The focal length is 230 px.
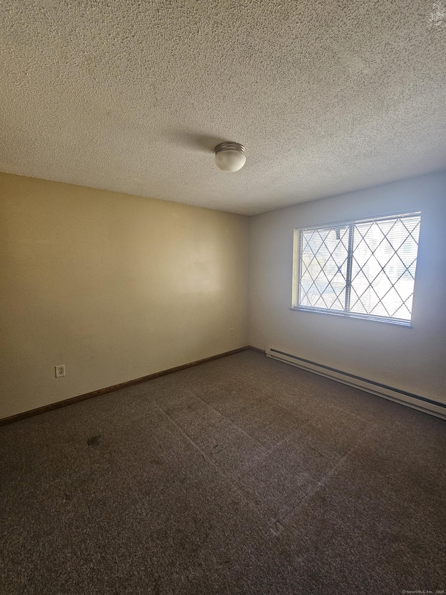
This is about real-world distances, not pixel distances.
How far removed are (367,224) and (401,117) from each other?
139cm

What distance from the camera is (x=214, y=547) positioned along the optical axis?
1.15 meters

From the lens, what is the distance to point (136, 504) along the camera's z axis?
1369mm

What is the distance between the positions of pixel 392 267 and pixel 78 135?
2963 mm

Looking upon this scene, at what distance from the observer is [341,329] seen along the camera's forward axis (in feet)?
9.21

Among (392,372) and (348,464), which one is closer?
(348,464)

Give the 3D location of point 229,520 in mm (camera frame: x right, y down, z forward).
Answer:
(37, 1236, 1272)

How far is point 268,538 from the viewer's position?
3.88 feet

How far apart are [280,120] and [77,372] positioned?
9.37ft

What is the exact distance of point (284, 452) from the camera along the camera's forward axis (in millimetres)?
1748

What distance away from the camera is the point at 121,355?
272 centimetres

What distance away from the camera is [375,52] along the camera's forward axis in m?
0.94

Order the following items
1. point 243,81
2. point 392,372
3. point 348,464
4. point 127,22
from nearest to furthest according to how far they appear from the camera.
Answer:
point 127,22
point 243,81
point 348,464
point 392,372

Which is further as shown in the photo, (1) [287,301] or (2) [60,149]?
(1) [287,301]

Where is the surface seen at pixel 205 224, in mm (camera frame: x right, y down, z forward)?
(-256, -1056, 3312)

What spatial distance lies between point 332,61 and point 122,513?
250cm

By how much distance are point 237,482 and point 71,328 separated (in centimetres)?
209

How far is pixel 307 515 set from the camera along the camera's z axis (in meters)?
1.30

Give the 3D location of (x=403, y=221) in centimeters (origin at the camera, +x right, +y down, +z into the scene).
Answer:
(184, -77, 234)

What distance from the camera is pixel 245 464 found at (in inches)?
64.8

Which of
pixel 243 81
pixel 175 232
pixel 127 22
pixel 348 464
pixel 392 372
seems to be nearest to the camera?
pixel 127 22

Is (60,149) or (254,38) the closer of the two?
(254,38)

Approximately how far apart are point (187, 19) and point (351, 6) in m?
0.56
